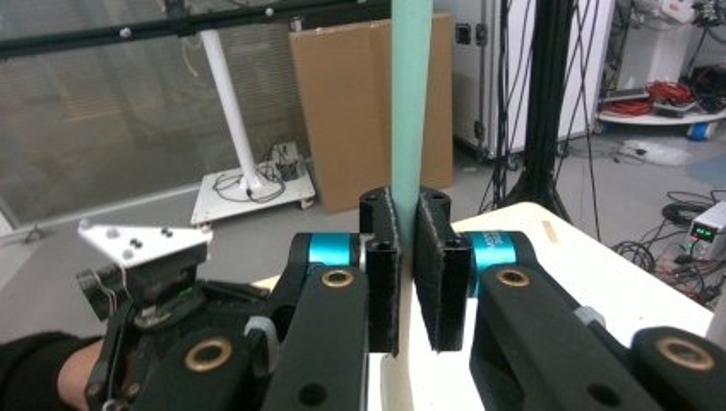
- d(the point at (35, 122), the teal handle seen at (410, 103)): 2.67 m
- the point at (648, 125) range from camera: 2.60 m
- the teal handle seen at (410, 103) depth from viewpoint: 0.08 m
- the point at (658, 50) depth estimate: 2.51 m
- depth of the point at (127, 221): 2.14 m
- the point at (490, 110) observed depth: 2.04 m
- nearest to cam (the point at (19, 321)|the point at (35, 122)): the point at (19, 321)
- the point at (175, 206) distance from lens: 2.23 m
